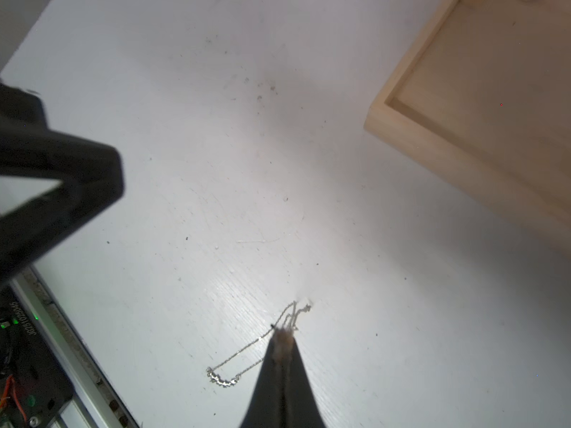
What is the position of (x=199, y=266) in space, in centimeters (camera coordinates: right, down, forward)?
(-8.0, 4.5, 22.3)

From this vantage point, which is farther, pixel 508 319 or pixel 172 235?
pixel 172 235

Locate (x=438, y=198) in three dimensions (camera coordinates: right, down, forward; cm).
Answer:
(11.9, -1.1, 19.2)

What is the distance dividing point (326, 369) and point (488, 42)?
0.272 m

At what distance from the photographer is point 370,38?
0.208 metres

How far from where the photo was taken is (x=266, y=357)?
83mm

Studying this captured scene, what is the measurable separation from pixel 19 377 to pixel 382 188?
0.394 meters

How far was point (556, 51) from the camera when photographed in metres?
0.181

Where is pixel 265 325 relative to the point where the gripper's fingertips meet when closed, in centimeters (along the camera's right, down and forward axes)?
(-1.5, 4.0, 11.3)

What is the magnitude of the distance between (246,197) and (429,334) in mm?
179

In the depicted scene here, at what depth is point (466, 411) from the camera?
7.08 inches

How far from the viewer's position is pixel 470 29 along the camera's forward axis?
0.631ft

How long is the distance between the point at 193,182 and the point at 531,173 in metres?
0.272

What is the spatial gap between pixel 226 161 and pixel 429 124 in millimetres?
173

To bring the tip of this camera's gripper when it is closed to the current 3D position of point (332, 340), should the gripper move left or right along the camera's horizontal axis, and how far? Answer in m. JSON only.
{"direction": "right", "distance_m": 0.040}

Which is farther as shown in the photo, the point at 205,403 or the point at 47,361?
the point at 47,361

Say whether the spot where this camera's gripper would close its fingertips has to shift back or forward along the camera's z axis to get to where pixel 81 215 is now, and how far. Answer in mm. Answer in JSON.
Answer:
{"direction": "back", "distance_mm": 33}

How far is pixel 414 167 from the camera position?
0.196 meters

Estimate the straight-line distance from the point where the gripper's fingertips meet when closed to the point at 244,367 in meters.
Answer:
0.141

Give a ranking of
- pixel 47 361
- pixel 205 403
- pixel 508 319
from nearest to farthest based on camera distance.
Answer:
pixel 508 319, pixel 205 403, pixel 47 361

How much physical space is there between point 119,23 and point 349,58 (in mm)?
254

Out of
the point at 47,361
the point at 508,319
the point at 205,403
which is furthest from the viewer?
the point at 47,361

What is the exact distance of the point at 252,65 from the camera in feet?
0.741

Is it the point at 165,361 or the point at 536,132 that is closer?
the point at 536,132

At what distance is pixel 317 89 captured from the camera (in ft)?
0.701

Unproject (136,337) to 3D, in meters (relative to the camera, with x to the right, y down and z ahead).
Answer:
(-0.145, 0.112, 0.230)

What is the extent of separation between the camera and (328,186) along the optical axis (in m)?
0.207
